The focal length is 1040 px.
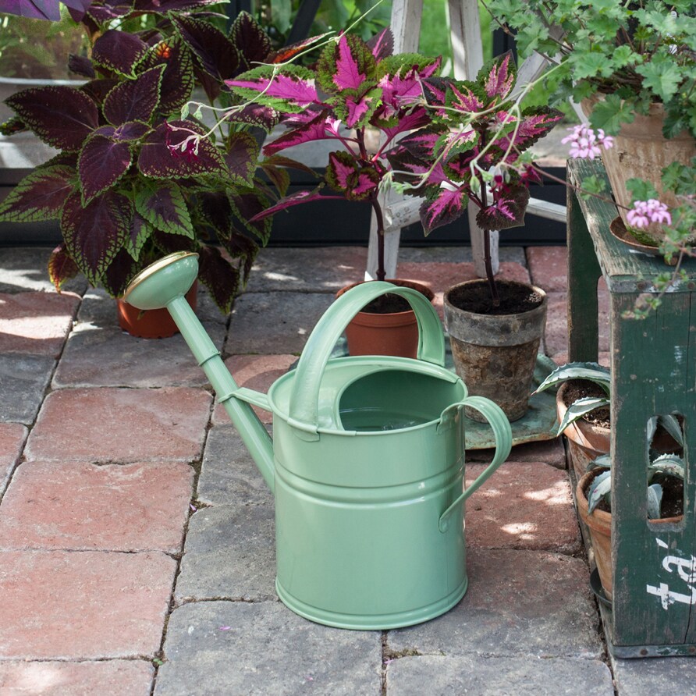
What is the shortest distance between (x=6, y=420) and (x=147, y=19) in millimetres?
1572

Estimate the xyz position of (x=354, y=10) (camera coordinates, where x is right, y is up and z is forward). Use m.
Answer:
(0.03, 1.33, 4.08)

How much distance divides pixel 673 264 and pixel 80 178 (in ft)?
5.30

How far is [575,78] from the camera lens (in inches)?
60.4

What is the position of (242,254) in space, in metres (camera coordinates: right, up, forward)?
(-0.32, 0.28, 3.13)

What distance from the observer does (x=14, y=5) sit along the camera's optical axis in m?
2.46

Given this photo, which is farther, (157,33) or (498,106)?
(157,33)

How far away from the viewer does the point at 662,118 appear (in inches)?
63.1

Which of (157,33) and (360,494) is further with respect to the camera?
(157,33)

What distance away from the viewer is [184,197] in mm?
2928

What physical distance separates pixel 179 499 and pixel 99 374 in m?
0.72

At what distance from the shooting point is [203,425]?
8.89 ft

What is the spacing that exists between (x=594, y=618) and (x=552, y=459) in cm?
62

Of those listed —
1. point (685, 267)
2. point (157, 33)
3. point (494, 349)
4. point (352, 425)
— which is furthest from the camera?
point (157, 33)

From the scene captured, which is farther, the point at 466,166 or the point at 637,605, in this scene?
the point at 466,166

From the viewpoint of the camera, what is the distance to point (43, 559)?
2.17m

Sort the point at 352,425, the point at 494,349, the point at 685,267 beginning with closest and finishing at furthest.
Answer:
1. the point at 685,267
2. the point at 352,425
3. the point at 494,349

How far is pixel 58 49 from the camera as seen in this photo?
3.48 meters

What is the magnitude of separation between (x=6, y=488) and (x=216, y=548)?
0.58 metres

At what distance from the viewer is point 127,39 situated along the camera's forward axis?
9.32ft

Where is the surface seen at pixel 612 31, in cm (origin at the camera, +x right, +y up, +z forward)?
(40, 48, 157)

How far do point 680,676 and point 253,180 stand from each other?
5.98 feet

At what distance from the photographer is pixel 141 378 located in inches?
116
